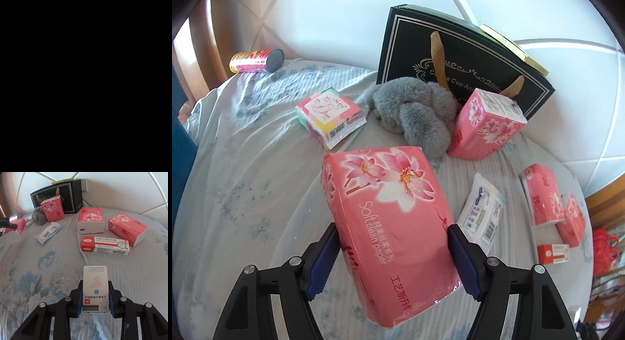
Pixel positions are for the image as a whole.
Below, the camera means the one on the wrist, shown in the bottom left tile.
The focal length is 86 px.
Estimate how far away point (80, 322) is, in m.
0.145
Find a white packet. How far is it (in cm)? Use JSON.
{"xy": [49, 233], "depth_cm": 28.0}
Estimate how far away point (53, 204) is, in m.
0.279
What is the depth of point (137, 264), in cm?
22.1
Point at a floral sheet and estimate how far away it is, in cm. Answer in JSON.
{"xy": [39, 278], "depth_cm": 19.8}
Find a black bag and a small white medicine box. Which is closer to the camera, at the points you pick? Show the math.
Black bag: at (68, 197), depth ≈ 30.8 cm
Small white medicine box: at (95, 277), depth ≈ 10.5 cm
Depths: 10.5 < 30.8
Closer: small white medicine box
